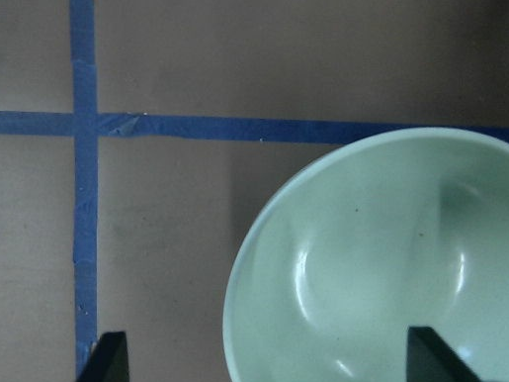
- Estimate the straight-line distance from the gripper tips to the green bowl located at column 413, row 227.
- 0.089 m
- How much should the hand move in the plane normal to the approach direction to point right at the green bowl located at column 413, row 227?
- 0.069 m to the right, 0.029 m up
